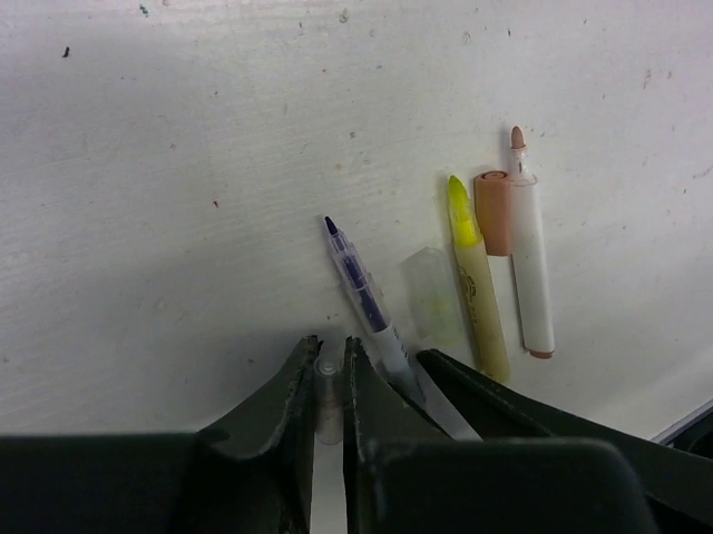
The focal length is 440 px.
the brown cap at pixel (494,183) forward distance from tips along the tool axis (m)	0.04
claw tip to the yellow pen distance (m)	0.06
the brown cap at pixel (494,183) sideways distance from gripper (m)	right 0.05
